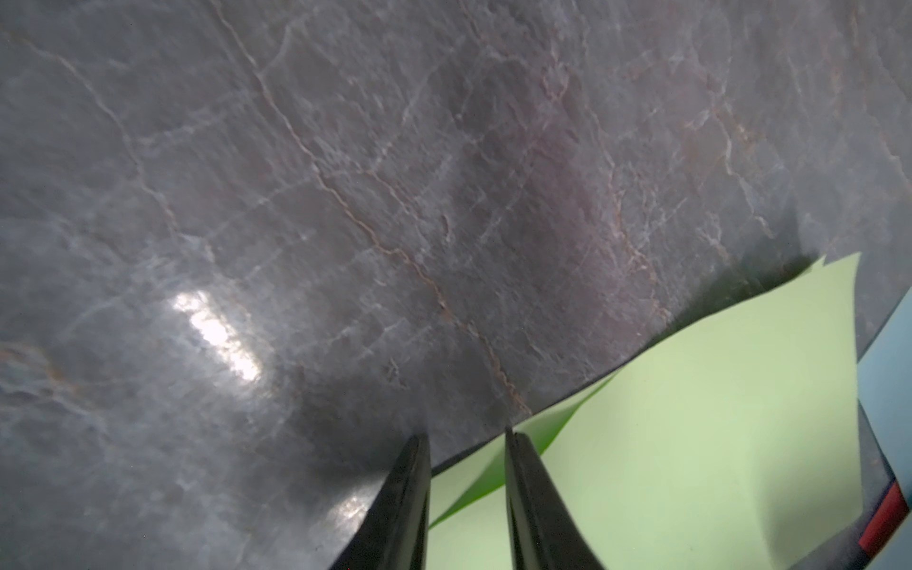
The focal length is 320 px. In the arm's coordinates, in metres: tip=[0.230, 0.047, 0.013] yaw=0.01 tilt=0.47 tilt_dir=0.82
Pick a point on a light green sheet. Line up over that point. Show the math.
Light green sheet: at (704, 468)
Spot straight below the gripper: (456, 449)
Gap right in the picture ≈ 0.107 m
Gap up in the picture ≈ -0.029 m
Picture right, in the arm's axes = (cos(yaw), sin(yaw)) = (cos(0.01), sin(0.01)) = (1.000, 0.010)
Picture up, in the arm's axes = (-sin(yaw), cos(yaw)) = (-0.010, 1.000)
Move = gap right * picture right + gap up * picture up = 0.107 * (1.000, 0.010) + (-0.029) * (-0.010, 1.000) = (0.107, -0.028) m
New position = tip + move = (0.230, 0.047) + (0.107, -0.028) = (0.337, 0.019) m
Length of the move = sqrt(0.107^2 + (-0.028)^2) = 0.111 m
Lined up already (within 0.02 m)? 0.111 >= 0.02, so no
